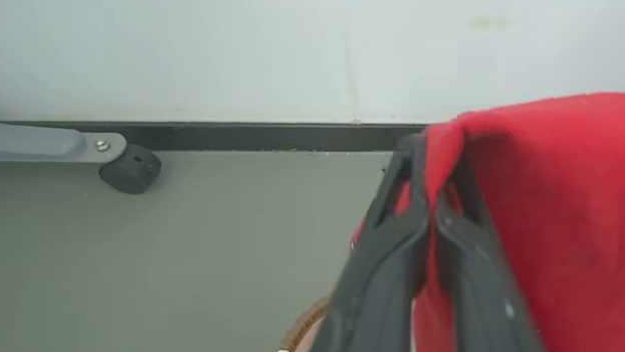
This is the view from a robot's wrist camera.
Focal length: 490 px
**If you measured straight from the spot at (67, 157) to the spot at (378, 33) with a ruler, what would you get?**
Roughly 15.1 inches

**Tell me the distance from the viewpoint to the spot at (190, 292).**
Roughly 22.5 inches

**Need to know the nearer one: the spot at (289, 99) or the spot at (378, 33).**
The spot at (378, 33)

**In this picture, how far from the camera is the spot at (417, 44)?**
Roughly 20.7 inches

